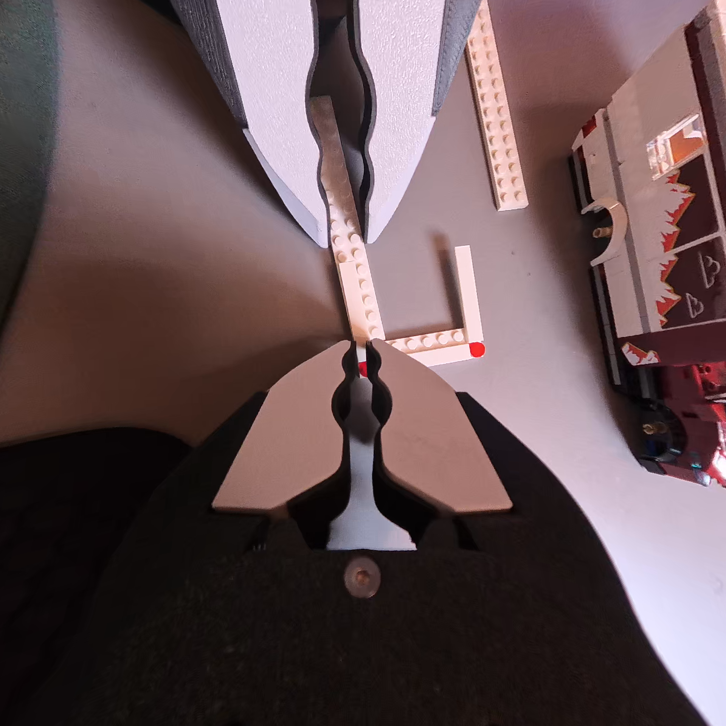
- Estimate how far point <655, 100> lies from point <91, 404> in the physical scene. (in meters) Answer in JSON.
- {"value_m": 0.276}
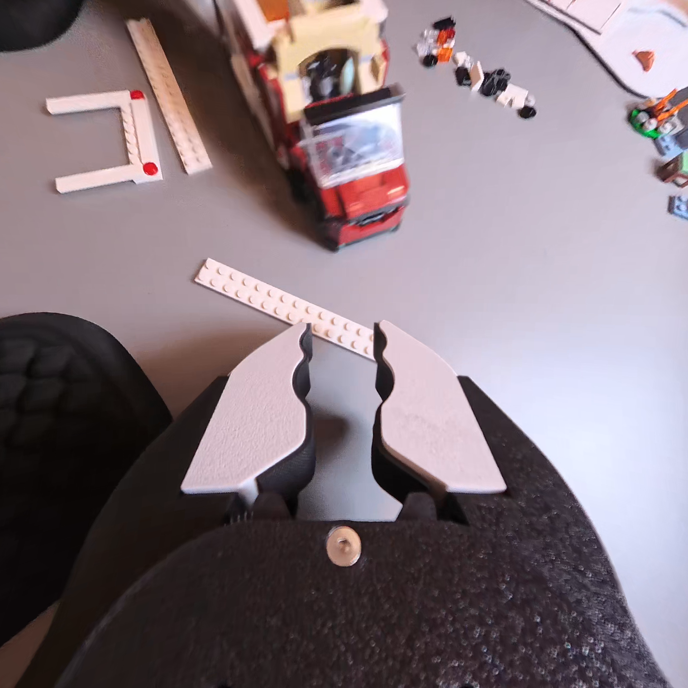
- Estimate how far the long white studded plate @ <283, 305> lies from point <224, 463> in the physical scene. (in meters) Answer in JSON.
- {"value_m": 0.114}
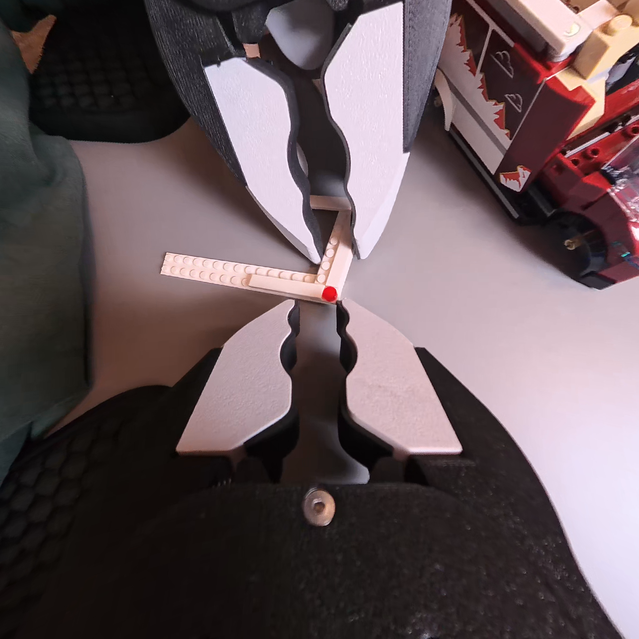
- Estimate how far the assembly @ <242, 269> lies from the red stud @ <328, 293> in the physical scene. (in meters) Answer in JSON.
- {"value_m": 0.066}
